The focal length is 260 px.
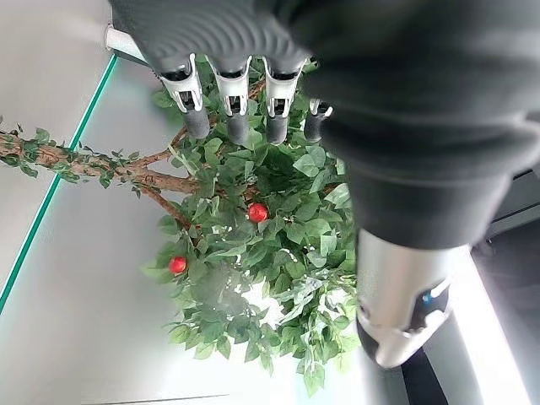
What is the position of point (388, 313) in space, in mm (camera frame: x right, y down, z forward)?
(38, 31, 90)

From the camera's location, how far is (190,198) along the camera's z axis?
735 mm

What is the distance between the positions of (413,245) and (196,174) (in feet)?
2.16

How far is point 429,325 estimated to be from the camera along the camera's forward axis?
8.8 centimetres

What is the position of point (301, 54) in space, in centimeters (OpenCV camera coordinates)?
(0.8, -5.1, 8.1)

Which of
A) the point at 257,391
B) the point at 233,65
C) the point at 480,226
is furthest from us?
the point at 257,391

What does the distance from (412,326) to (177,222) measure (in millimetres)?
769

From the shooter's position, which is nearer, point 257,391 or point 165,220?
point 165,220

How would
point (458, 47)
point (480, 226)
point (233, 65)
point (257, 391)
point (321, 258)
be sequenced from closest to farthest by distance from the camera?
point (458, 47) < point (480, 226) < point (233, 65) < point (321, 258) < point (257, 391)

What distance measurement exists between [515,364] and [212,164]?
4.619 ft

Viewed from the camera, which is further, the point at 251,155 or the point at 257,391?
the point at 257,391

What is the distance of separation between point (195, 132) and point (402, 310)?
146 mm

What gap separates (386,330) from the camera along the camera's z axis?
9.5cm

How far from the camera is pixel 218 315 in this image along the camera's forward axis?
694 mm

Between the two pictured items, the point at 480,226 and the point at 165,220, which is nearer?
the point at 480,226

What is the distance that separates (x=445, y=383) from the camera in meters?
1.35

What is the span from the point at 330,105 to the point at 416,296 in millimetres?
62

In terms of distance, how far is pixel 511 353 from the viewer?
109.3cm

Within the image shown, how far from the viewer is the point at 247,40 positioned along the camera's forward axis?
0.07 metres

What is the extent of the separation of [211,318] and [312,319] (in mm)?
266

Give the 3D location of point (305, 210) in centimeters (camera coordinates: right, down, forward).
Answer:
(7.1, -2.4, 63.5)

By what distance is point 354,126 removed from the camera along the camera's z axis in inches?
2.51

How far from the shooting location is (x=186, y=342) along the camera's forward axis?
68.9cm
